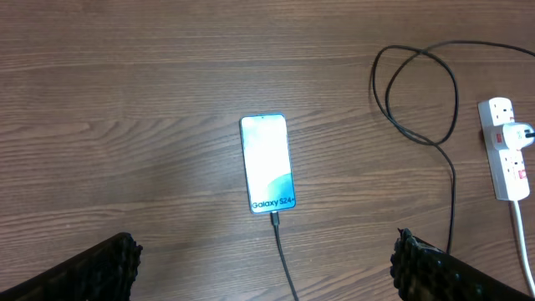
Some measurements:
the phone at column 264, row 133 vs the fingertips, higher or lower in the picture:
Higher.
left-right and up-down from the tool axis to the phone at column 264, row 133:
6 mm to the left / 98 mm down.
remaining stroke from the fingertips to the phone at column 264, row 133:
343 mm.
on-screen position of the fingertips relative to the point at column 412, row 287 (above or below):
Above.
